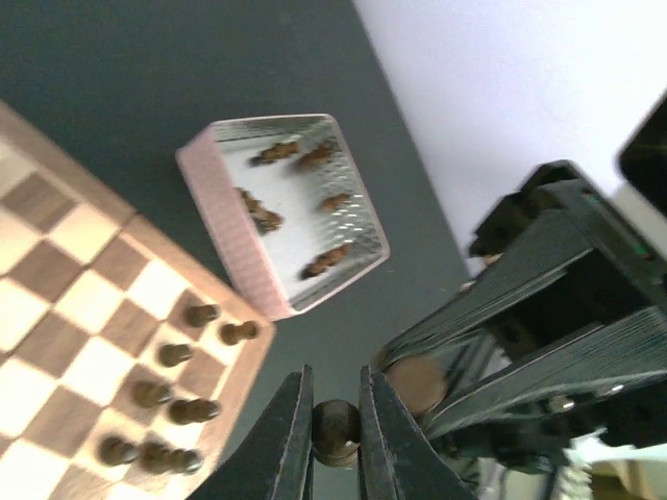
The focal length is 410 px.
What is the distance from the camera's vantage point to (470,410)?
11.3 cm

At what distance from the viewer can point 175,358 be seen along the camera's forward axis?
0.257m

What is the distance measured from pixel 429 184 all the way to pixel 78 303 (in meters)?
0.581

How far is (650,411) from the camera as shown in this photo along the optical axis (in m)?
0.143

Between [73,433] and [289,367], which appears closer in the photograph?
[73,433]

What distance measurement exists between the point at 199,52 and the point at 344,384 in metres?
0.362

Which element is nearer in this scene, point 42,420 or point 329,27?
point 42,420

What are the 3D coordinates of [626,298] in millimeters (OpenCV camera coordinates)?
(93, 15, 129)

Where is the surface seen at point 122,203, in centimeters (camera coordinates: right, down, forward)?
(-14.4, -3.3, 27.5)

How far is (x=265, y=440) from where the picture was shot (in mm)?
61

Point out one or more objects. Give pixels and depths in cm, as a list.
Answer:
- small dark chessman (336, 430): 9.2 cm
- pinkish-sided tin (233, 202): 32.3 cm

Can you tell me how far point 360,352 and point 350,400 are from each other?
0.176 feet

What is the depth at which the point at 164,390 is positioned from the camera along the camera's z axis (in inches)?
9.44

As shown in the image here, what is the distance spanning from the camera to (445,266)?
0.665m

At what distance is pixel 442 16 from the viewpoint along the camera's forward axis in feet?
2.176

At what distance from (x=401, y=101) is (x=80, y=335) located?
657 millimetres

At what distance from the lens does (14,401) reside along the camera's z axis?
0.207 metres
